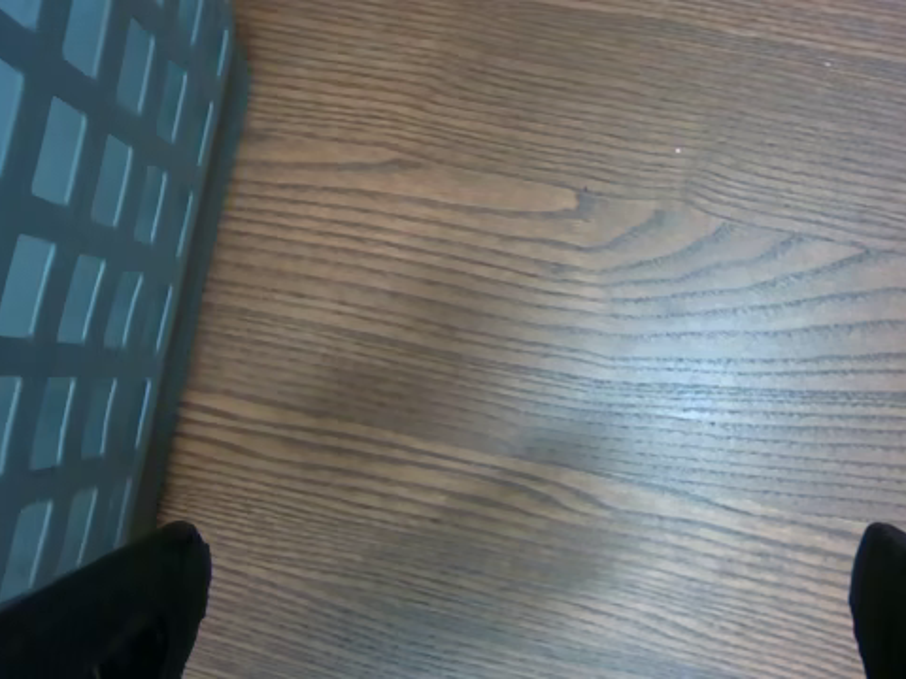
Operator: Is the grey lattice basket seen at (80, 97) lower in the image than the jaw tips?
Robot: No.
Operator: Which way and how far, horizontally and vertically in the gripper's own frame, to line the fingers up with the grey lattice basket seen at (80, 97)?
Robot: It's 0.118 metres to the left and 0.059 metres up in the gripper's frame.
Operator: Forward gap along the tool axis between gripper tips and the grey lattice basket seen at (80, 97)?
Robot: About 0.104 metres along the axis.
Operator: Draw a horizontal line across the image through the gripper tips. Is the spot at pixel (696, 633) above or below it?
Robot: The spot at pixel (696, 633) appears below the gripper tips in the image.
